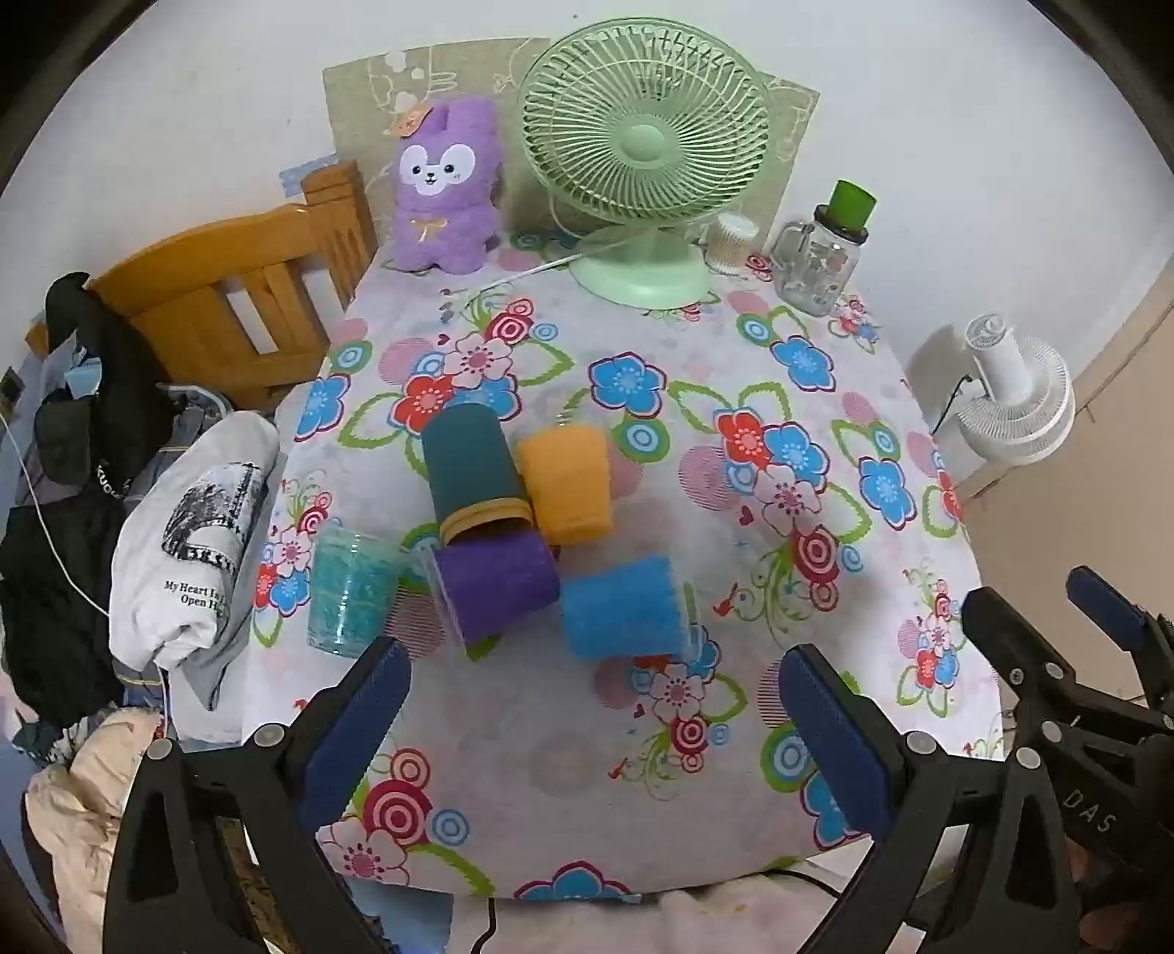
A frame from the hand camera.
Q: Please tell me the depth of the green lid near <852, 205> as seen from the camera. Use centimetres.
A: Depth: 37 centimetres.
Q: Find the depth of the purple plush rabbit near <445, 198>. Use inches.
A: Somewhere near 16 inches.
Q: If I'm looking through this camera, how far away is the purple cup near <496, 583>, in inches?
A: 11 inches, roughly.
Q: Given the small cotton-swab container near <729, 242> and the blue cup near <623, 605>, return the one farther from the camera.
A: The small cotton-swab container is further away.
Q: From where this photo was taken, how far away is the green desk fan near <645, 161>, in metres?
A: It's about 0.28 metres away.
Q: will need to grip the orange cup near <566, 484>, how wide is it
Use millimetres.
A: I'd put it at 60 millimetres.
